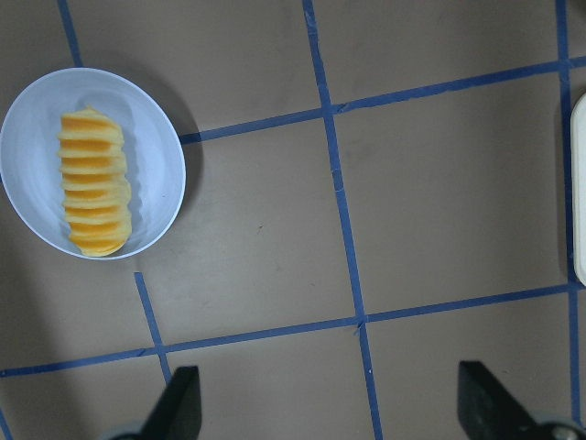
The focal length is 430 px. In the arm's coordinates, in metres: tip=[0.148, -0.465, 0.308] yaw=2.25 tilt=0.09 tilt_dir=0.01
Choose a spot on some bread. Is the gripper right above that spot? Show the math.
Bread: pixel (94, 183)
Where the gripper would land: (321, 221)
Gap right in the image ≈ -0.225 m
Gap up in the image ≈ 0.051 m
Image right, in the arm's axes = (cos(yaw), sin(yaw)) = (cos(2.25), sin(2.25)) = (-0.628, 0.778)
Image up, in the arm's axes = (-sin(yaw), cos(yaw)) = (-0.778, -0.628)
Move = gap right × image right + gap up × image up = -0.225 × (-0.628, 0.778) + 0.051 × (-0.778, -0.628) = (0.102, -0.207) m
Target = tip + move = (0.148, -0.465) + (0.102, -0.207) = (0.250, -0.672) m
Length of the move = √(0.102² + (-0.207)²) = 0.231 m
Lined up (within 0.02 m)? 0.231 ≥ 0.02, so no
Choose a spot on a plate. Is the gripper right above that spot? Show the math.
Plate: pixel (29, 142)
Where the gripper would land: (321, 221)
Gap right in the image ≈ -0.311 m
Gap up in the image ≈ 0.094 m
Image right, in the arm's axes = (cos(yaw), sin(yaw)) = (cos(2.25), sin(2.25)) = (-0.628, 0.778)
Image up, in the arm's axes = (-sin(yaw), cos(yaw)) = (-0.778, -0.628)
Move = gap right × image right + gap up × image up = -0.311 × (-0.628, 0.778) + 0.094 × (-0.778, -0.628) = (0.122, -0.301) m
Target = tip + move = (0.148, -0.465) + (0.122, -0.301) = (0.270, -0.766) m
Length of the move = √(0.122² + (-0.301)²) = 0.325 m
Lined up (within 0.02 m)? 0.325 ≥ 0.02, so no
